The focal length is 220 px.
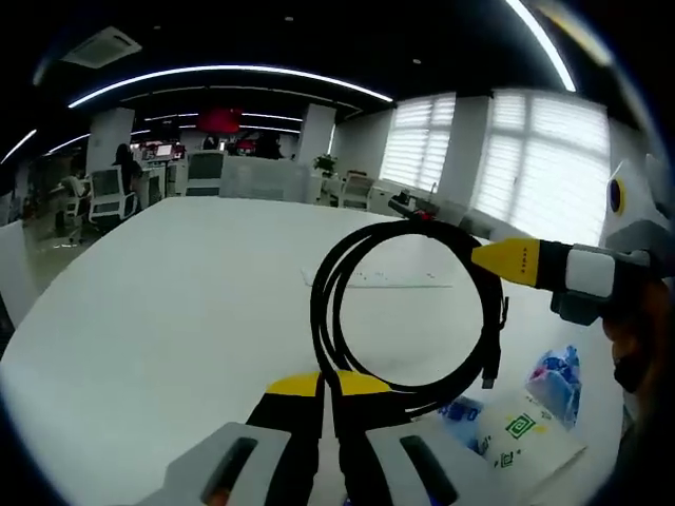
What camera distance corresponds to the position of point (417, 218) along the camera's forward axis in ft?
0.483

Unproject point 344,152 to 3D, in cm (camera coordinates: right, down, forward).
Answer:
(31.3, -311.2, 540.6)

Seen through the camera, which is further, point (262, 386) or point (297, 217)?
point (297, 217)

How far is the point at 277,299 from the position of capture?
265mm

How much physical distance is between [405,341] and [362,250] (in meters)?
0.147

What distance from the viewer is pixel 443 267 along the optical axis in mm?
497

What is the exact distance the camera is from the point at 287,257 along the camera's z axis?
0.377 m

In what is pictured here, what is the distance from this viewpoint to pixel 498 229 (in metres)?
2.003

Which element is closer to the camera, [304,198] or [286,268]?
[286,268]

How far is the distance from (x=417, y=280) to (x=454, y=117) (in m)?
3.469

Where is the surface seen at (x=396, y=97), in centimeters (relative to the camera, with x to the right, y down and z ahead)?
(129.3, -349.1, 343.4)

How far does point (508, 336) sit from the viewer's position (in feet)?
0.878

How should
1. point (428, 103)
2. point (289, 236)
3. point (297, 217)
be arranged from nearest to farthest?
point (289, 236)
point (297, 217)
point (428, 103)

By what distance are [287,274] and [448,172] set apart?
3247 millimetres

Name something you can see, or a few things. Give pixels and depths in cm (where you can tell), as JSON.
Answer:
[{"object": "coiled black cable", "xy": [406, 306]}, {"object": "big white table", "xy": [158, 316], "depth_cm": 18.3}]

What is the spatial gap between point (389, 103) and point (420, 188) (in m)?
2.232

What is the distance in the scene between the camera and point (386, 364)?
0.201 m

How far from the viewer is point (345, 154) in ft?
17.625
